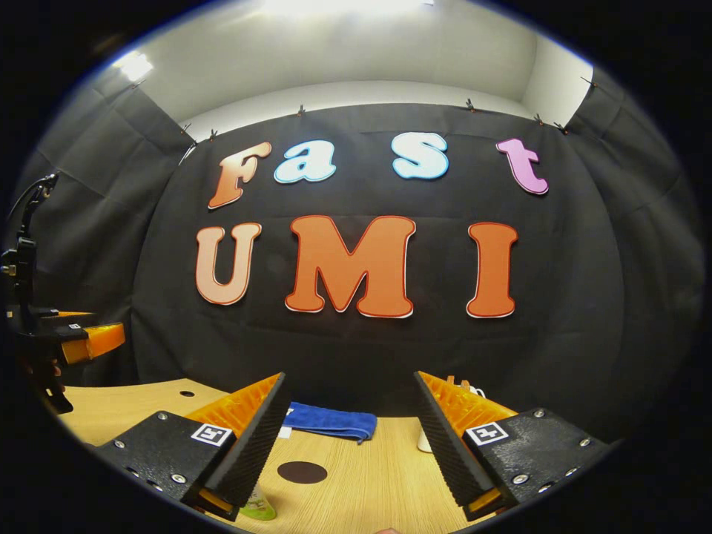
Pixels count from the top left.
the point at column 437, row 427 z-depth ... 8 cm
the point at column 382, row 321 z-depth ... 57 cm
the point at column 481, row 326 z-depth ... 53 cm
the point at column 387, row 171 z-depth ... 69 cm
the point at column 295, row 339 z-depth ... 60 cm
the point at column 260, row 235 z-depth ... 68 cm
